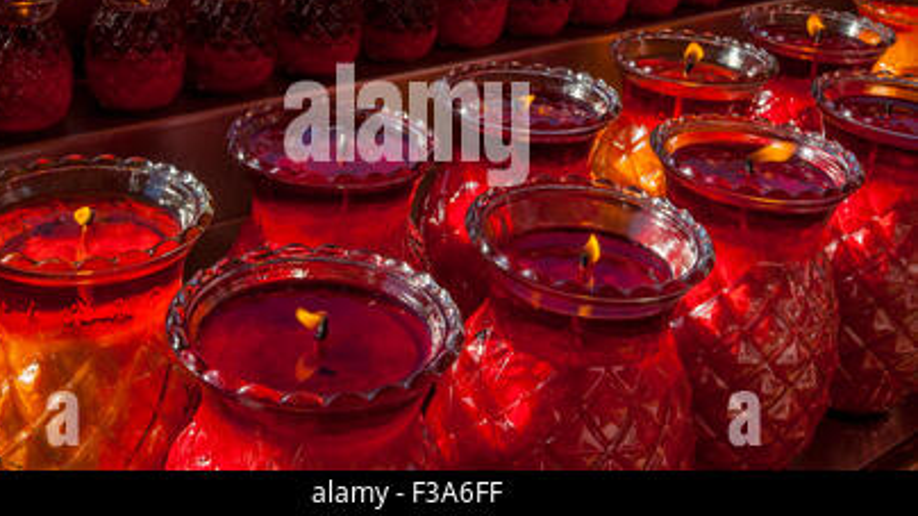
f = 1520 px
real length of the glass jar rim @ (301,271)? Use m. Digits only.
0.114
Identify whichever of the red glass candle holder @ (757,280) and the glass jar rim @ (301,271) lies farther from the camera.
red glass candle holder
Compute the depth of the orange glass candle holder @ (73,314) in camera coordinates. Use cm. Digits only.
58.2
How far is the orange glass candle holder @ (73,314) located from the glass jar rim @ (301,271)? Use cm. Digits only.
9.0
